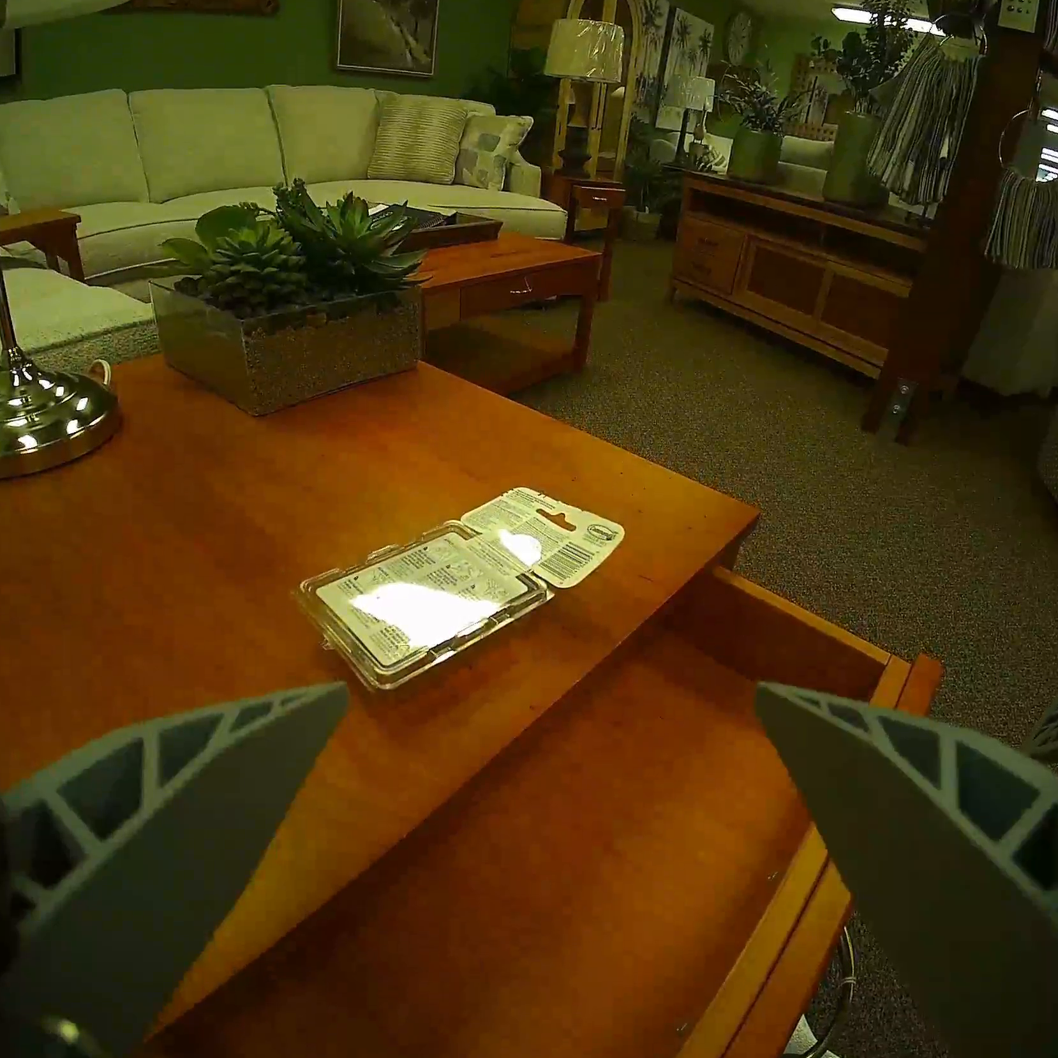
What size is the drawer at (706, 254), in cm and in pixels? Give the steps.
Actual size ≈ 30.5 cm
Opposite edges: (699, 284), (714, 223)
Size in the image = sqrt((714 - 699)^2 + (284 - 223)^2) = 63 px
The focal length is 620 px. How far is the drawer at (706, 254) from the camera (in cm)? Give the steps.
Distance from the camera = focal length * actual size / size in the image = 620 * 30.5 / 63 = 300.2 cm
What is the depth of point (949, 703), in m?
1.165
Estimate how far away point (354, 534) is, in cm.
41.3
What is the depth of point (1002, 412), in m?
2.658
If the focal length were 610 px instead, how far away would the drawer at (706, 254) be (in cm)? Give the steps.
Distance from the camera = focal length * actual size / size in the image = 610 * 30.5 / 63 = 295.3 cm
